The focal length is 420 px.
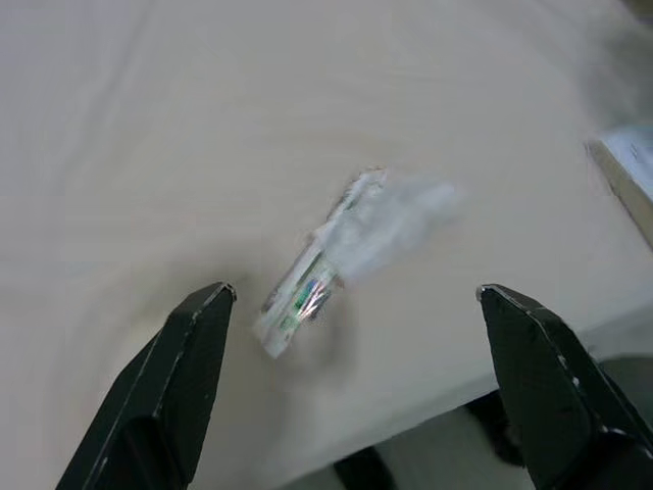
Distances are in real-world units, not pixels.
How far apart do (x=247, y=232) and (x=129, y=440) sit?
0.238m

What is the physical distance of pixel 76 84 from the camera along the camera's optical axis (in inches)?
12.73

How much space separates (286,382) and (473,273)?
153 millimetres

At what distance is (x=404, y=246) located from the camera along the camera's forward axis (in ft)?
0.985

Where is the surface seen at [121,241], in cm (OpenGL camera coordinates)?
(-14.6, 0.3, -29.2)

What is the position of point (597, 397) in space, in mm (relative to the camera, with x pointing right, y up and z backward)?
(44, -25, -67)

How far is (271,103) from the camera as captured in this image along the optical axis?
32.5 centimetres

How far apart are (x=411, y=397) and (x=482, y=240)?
0.124m

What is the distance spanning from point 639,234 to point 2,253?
1.523 ft

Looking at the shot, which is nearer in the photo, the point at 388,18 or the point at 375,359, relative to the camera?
the point at 375,359

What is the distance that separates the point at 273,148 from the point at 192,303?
0.787 ft

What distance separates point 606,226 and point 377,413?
22.3 centimetres

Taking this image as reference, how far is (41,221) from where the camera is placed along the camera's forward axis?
0.293m

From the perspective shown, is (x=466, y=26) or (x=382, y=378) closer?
(x=382, y=378)

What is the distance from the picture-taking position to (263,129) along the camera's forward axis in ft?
1.047

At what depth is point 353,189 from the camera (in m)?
0.307

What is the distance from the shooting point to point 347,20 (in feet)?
1.147

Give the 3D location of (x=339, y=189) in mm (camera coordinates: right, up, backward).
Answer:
(8, 41, -306)

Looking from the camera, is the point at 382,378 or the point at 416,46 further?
the point at 416,46

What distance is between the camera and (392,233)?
0.301 metres

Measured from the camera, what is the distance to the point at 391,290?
0.961ft
